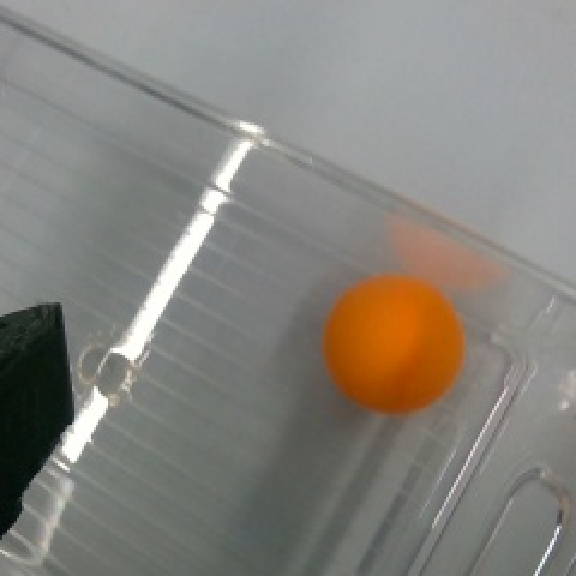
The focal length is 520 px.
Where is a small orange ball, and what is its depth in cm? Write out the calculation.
Location: (392, 332)
Opposite edges: (325, 344), (464, 344)
Size in pixels = 464 − 325 = 139 px
True size ≈ 3.8 cm
Depth = focal length × true size / size in pixels = 520 × 3.8 / 139 = 14.2 cm
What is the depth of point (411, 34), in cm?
18.8
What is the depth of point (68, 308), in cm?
19.5
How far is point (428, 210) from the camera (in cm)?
18.1
